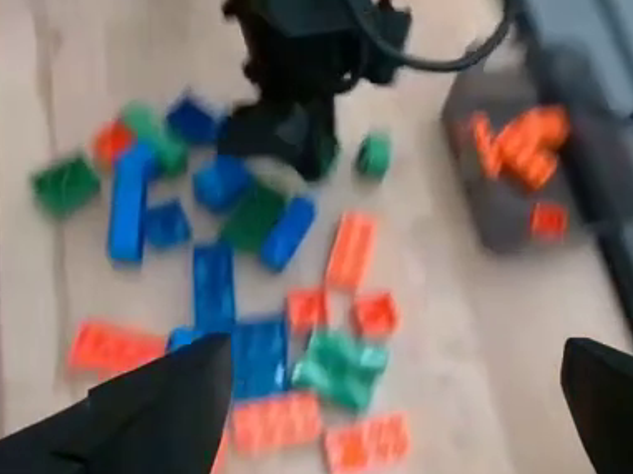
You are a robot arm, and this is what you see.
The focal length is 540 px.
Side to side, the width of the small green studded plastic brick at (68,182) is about 0.048 metres.
